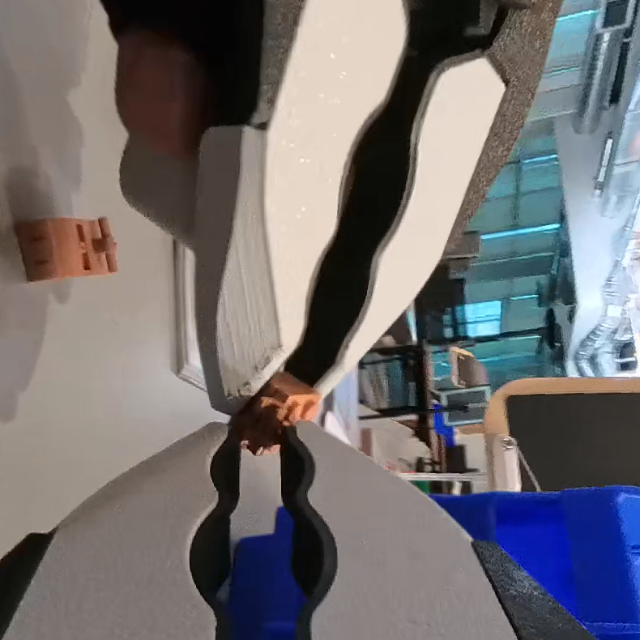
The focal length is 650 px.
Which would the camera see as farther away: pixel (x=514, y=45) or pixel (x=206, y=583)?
pixel (x=514, y=45)
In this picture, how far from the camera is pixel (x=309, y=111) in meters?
0.127 meters
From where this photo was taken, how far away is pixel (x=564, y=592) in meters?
0.254 meters
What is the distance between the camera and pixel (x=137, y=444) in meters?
0.234 meters
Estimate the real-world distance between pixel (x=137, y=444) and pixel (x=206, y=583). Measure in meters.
0.152 meters
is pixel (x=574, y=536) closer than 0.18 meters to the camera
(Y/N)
N
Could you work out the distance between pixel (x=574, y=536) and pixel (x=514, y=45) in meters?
0.191 meters
